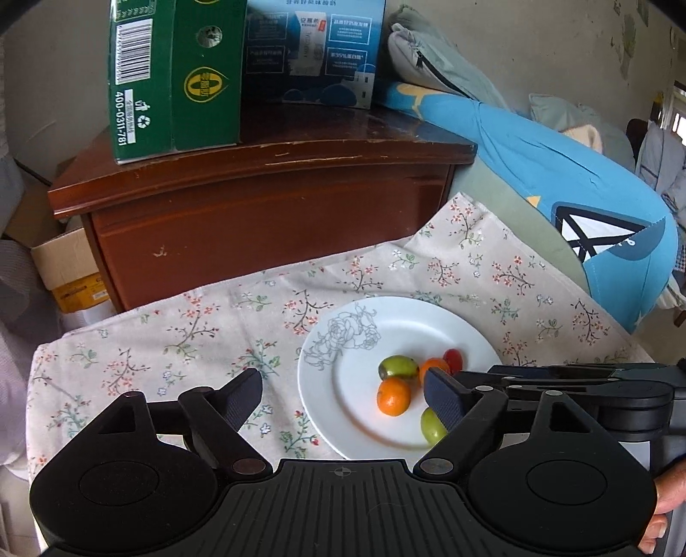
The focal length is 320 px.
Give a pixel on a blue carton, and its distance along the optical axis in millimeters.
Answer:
[309,47], 396 millimeters

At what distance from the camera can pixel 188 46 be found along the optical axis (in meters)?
0.17

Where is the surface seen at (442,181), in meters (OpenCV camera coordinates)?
(0.136, -0.159, 0.409)

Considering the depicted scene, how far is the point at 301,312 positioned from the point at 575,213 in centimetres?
32.6

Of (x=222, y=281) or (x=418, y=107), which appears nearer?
(x=222, y=281)

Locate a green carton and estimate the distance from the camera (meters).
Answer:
(172, 77), 0.179 meters

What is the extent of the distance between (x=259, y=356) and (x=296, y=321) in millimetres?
58

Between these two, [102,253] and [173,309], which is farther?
[173,309]

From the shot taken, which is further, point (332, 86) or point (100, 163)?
point (332, 86)

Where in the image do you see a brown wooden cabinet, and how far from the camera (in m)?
(266, 206), 0.312 m

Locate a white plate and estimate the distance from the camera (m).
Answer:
[386, 326], 0.338 m

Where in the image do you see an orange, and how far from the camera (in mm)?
(393,396), 252 mm

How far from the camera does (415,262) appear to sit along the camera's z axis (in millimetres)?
417

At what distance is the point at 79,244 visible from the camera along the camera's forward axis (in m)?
0.33

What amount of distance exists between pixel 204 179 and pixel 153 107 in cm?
8.2

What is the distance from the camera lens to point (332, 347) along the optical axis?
0.30 m

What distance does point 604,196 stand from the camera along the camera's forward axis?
0.793 feet

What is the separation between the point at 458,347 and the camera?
0.32 meters

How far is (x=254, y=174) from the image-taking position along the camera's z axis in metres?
0.27

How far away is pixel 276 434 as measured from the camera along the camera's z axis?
0.24 metres

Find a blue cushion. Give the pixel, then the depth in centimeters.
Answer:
[558, 184], 28.9 centimeters

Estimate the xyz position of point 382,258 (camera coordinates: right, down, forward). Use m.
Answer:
(0.051, -0.050, 0.420)

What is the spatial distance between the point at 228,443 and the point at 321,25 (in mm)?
550
